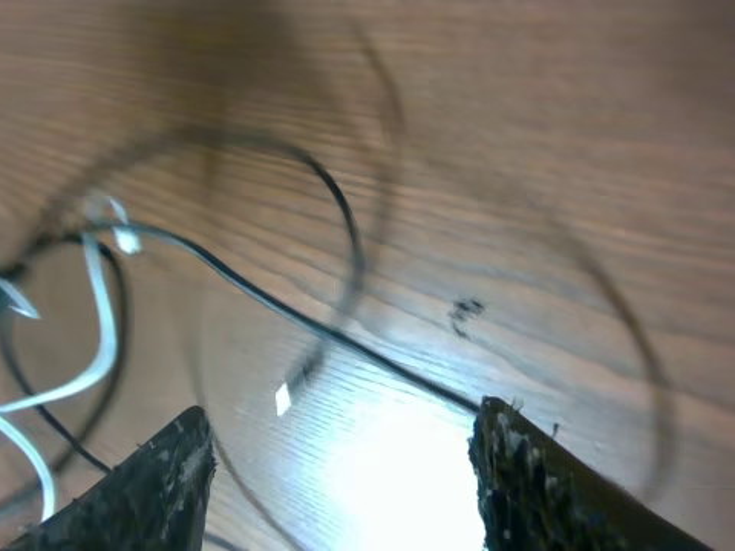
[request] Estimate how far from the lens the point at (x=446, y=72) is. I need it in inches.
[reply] 10.5 inches
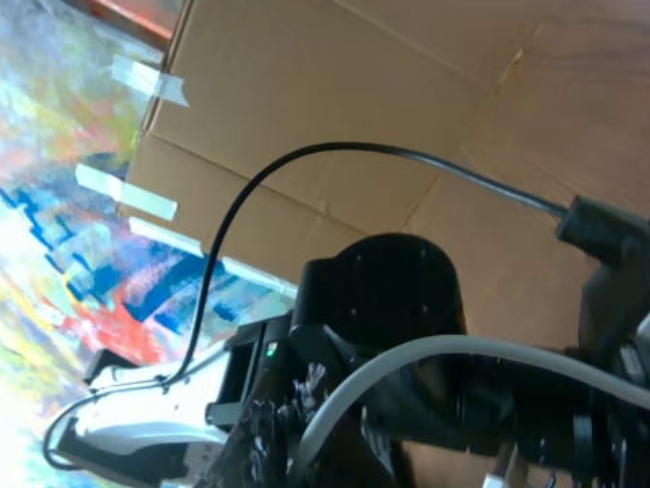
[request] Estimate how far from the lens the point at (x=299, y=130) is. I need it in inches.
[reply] 35.9 inches
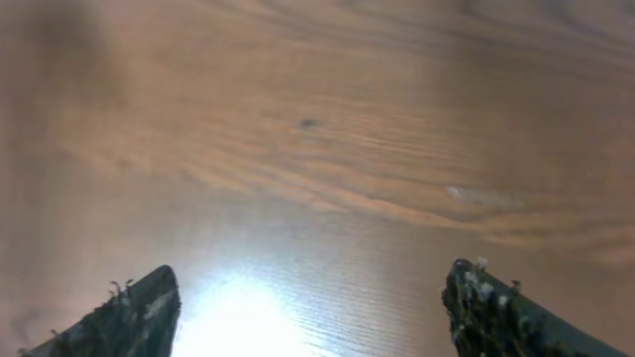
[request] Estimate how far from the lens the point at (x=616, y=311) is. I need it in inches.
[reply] 14.7 inches
